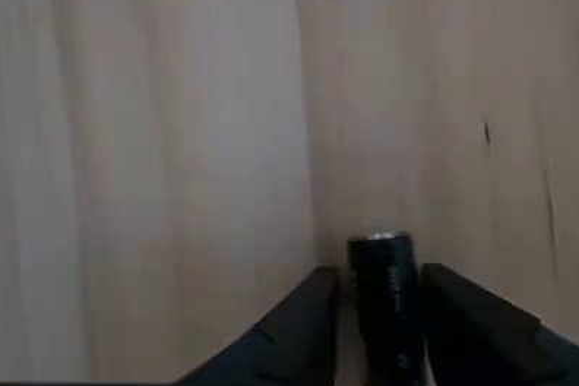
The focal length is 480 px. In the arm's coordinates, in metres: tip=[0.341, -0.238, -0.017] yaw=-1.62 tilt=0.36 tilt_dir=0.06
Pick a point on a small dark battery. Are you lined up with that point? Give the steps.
Small dark battery: pixel (385, 300)
Where the gripper would land: (374, 282)
Offset right in the image: about 0.001 m
Offset up in the image: about 0.000 m
Image right, in the arm's axes = (cos(yaw), sin(yaw)) = (cos(-1.62), sin(-1.62)) = (-0.049, -0.999)
Image up, in the arm's axes = (-sin(yaw), cos(yaw)) = (0.999, -0.049)
Move = offset right * image right + offset up * image up = 0.001 * (-0.049, -0.999) + 0.000 * (0.999, -0.049) = (0.000, -0.001) m
Target = tip + move = (0.341, -0.238) + (0.000, -0.001) = (0.341, -0.239) m
Distance to move = sqrt(0.000^2 + (-0.001)^2) = 0.001 m
Lined up (within 0.02 m)? 0.001 < 0.02, so yes
